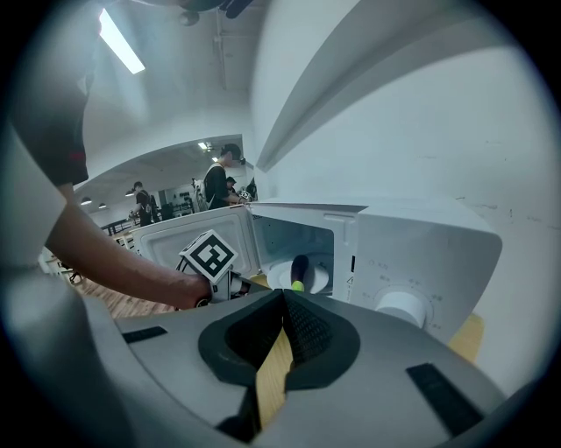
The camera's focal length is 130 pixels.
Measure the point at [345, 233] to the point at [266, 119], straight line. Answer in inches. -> approximately 51.4in
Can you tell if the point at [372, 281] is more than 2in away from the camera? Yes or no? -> yes
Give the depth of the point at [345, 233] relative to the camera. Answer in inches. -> approximately 5.5in
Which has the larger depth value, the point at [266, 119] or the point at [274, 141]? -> the point at [274, 141]
